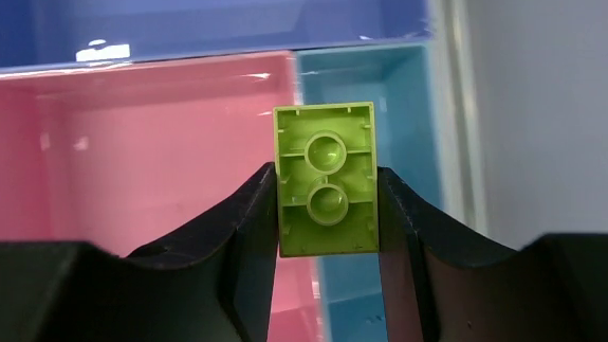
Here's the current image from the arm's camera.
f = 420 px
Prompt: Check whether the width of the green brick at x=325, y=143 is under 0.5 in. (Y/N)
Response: N

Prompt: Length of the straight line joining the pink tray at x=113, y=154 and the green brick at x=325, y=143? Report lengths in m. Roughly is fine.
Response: 0.18 m or so.

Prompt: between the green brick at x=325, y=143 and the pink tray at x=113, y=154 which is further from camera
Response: That's the pink tray.

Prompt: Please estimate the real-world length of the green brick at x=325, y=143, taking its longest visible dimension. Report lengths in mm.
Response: About 45 mm.

